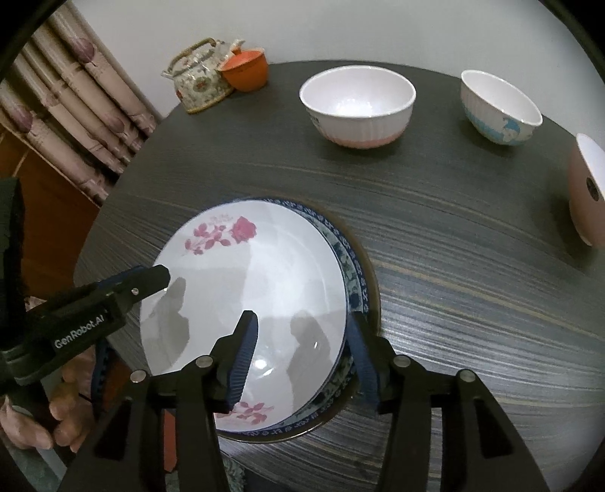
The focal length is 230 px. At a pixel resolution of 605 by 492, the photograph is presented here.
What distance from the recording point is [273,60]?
32.9 cm

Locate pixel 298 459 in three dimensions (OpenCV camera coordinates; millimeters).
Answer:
(-2, 146, 127)

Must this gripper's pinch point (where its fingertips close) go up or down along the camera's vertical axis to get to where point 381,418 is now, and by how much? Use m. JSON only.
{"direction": "down", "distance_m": 0.070}

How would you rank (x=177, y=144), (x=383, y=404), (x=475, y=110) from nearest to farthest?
(x=383, y=404), (x=475, y=110), (x=177, y=144)

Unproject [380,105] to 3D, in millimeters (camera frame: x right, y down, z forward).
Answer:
(83, -164, 198)

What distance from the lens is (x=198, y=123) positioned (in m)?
0.303

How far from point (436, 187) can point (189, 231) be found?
0.210 meters

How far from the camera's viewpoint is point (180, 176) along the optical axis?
0.857ft

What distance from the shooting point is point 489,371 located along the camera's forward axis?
4.57 inches

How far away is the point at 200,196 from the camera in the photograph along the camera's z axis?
0.236m

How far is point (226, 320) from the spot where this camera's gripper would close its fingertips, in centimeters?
6.5

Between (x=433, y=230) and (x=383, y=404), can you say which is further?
(x=433, y=230)

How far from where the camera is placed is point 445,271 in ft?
0.497

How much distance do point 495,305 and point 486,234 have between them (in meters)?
0.060

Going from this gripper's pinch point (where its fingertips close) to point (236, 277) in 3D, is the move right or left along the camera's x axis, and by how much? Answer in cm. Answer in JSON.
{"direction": "left", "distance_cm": 4.9}

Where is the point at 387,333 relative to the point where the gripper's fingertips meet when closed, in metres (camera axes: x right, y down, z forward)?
(0.056, 0.012, 0.016)

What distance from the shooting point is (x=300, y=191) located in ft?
0.671

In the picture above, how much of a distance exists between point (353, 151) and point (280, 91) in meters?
0.180

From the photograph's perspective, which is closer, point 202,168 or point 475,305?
point 475,305

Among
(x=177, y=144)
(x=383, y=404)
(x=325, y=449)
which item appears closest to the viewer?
(x=383, y=404)

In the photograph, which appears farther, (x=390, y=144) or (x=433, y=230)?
(x=390, y=144)

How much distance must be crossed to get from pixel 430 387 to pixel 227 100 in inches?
16.89

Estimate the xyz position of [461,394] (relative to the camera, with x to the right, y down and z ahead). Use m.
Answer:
(0.054, 0.045, 0.055)

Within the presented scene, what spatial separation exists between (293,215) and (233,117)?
9.56 inches

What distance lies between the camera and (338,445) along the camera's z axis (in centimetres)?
12.6

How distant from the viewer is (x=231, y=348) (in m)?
0.088
